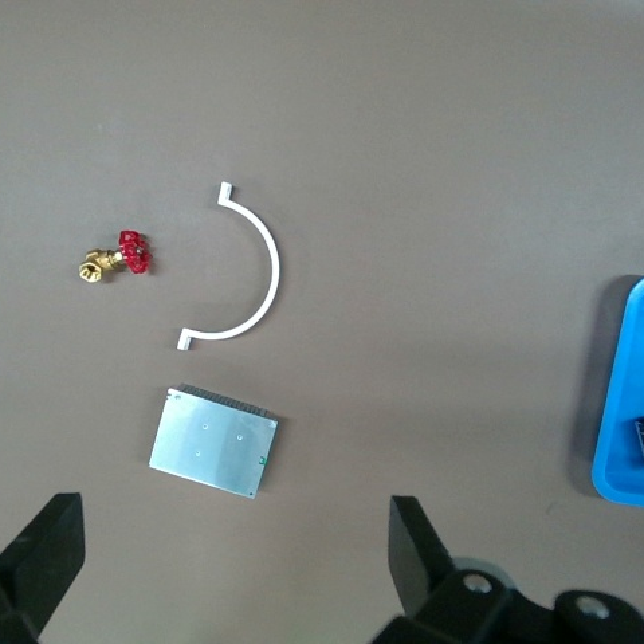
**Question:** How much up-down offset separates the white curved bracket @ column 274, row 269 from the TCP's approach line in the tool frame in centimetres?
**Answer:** 9.1 up

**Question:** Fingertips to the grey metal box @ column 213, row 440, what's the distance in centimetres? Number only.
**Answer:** 44.4

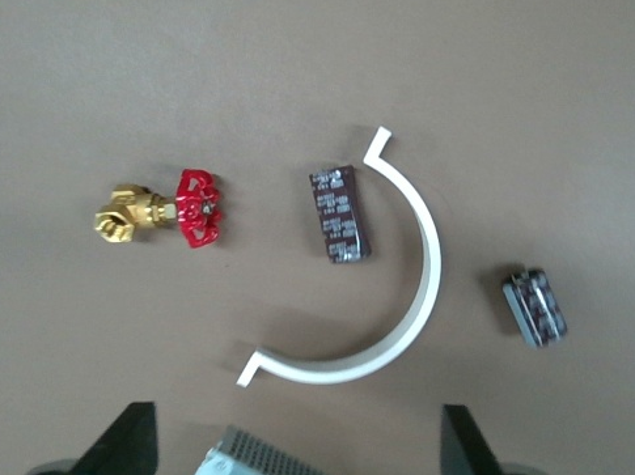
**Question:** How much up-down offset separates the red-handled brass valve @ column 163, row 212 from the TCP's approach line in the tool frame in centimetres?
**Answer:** 6.7 up

